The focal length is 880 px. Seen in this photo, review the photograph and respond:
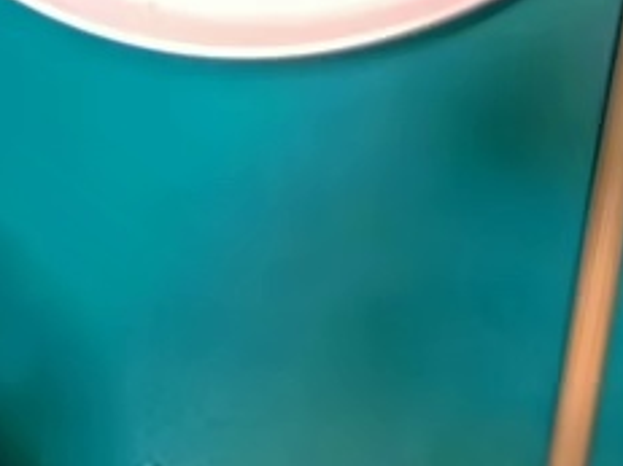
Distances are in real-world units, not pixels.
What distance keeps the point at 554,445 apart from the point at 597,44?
7.7cm

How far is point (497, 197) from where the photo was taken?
0.167 m

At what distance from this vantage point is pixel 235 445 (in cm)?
18.4

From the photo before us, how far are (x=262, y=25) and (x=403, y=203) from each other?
0.043 meters

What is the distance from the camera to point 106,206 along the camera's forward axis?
0.186 meters

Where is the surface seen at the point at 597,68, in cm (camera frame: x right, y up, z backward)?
(5.4, 3.1, -16.1)

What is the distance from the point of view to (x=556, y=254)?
0.542 feet

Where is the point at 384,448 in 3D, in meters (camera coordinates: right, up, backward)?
(0.015, -0.044, -0.177)

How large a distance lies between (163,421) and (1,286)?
0.046 meters

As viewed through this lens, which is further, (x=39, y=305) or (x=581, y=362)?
(x=39, y=305)

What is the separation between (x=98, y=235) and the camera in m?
0.187

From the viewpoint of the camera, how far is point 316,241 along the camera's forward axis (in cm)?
17.6

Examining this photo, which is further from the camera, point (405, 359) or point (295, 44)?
point (405, 359)

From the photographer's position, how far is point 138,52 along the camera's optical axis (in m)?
0.181

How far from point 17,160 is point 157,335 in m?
0.047

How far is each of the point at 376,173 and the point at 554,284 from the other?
0.041 metres

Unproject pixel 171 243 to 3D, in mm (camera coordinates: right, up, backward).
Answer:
(-28, -2, -184)

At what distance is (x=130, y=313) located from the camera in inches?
7.36

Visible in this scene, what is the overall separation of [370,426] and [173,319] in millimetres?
47

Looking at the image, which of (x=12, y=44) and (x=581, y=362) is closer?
(x=581, y=362)

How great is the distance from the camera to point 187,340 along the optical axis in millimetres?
185
